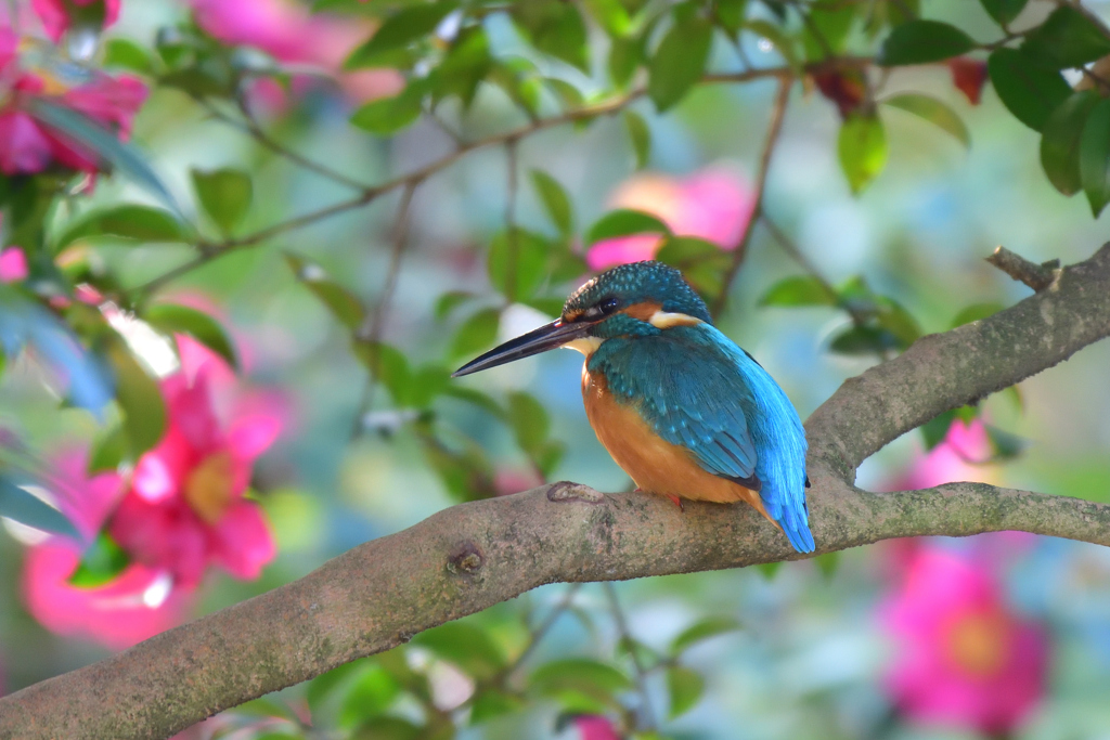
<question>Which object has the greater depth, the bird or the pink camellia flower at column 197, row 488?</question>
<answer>the pink camellia flower</answer>
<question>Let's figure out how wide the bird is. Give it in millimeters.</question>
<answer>about 50 mm</answer>
